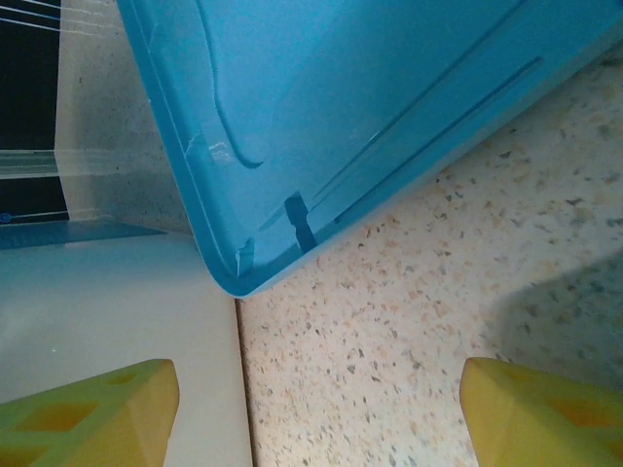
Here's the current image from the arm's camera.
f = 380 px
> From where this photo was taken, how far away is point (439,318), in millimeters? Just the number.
110
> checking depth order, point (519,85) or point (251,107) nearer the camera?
point (519,85)
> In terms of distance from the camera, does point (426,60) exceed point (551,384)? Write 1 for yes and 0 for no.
1
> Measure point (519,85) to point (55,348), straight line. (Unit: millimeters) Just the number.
176
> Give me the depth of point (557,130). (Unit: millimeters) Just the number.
80
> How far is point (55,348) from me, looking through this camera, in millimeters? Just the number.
148
